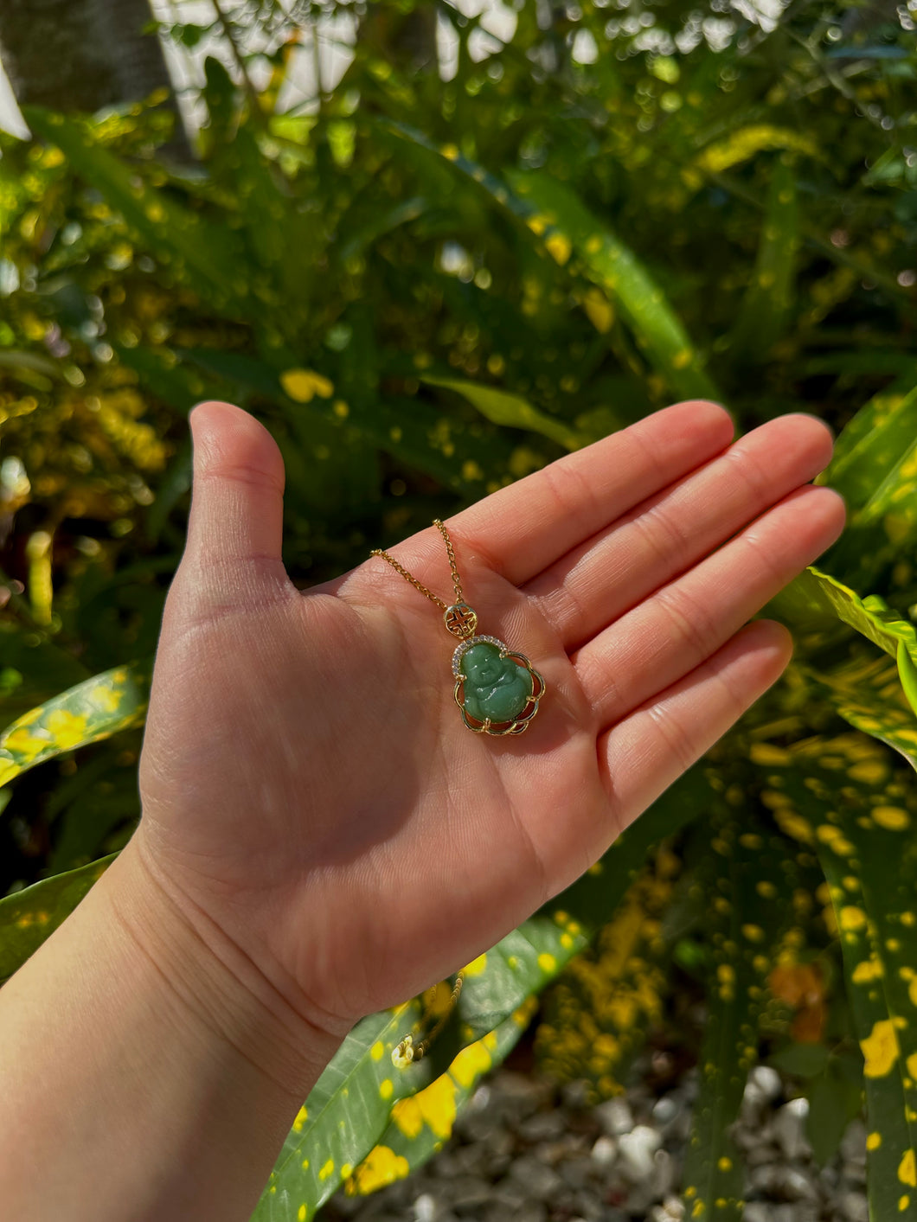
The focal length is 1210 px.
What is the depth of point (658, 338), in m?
0.269
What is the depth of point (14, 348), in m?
0.324
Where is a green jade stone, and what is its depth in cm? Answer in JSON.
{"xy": [493, 684], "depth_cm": 23.2}
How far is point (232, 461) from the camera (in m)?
0.215
